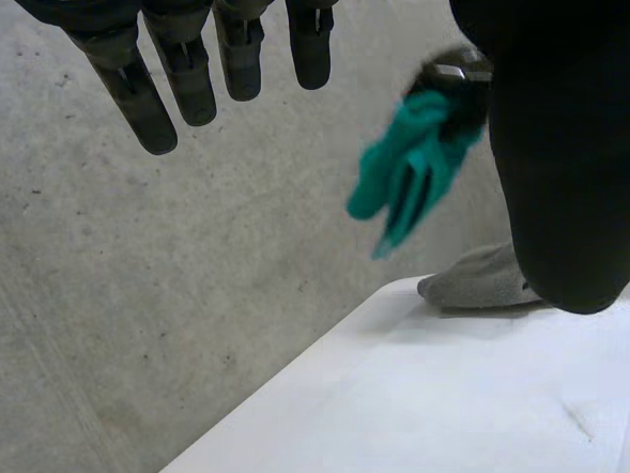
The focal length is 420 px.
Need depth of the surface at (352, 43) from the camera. 43.0 in
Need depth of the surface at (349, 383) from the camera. 23.1 in
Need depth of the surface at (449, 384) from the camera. 18.8 in
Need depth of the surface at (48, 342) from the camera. 21.5 in
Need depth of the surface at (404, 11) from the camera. 50.9 in
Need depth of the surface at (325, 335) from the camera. 32.5 in
